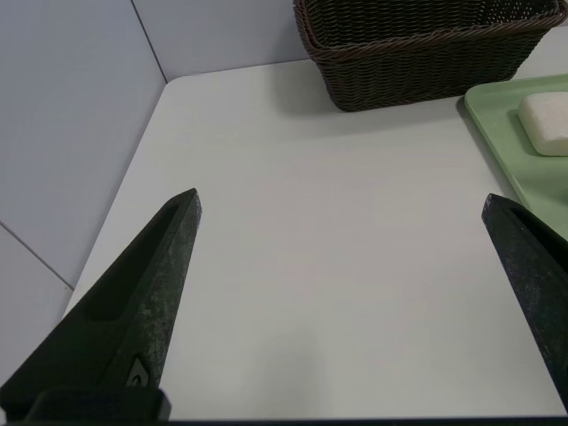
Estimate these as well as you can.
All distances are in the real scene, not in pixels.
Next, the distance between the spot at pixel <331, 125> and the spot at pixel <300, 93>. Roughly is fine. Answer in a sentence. That's roughly 10 centimeters.
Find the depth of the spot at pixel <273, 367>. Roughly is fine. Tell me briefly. Estimated at 28 centimeters.
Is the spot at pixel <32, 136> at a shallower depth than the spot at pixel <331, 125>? Yes.
